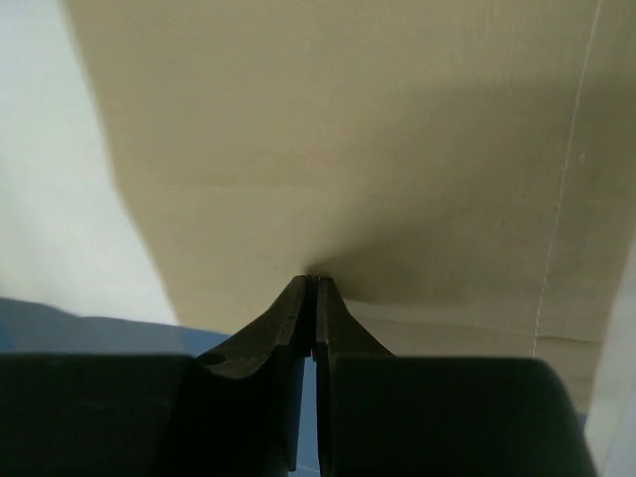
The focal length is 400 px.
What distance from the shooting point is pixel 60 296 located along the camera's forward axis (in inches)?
8.38

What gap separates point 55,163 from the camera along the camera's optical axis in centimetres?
17.2

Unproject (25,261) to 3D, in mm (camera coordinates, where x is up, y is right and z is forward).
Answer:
(-12, -150, 207)

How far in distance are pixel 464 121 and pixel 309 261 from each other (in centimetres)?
7.3

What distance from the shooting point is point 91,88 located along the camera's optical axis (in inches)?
5.84

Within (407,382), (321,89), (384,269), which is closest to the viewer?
(407,382)

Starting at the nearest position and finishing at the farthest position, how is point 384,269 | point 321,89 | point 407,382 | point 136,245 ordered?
1. point 407,382
2. point 321,89
3. point 384,269
4. point 136,245

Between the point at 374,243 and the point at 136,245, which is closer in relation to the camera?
the point at 374,243

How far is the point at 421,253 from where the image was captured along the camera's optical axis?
135mm

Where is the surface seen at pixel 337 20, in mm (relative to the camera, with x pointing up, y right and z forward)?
(63, 6, 113)

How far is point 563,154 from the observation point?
0.11 metres

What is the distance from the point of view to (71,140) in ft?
0.53

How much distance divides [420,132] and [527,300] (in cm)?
6.8

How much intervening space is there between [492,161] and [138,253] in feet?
0.49

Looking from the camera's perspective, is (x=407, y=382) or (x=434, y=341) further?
(x=434, y=341)

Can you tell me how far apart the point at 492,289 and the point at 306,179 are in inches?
2.90

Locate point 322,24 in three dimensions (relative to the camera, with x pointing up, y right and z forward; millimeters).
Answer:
(62, 1, 115)

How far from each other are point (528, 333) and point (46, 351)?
27.0 centimetres

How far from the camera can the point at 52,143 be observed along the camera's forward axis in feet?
0.55

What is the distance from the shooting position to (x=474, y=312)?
13.9cm

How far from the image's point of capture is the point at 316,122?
126mm

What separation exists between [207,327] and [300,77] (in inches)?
4.75

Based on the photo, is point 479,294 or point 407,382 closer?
point 407,382
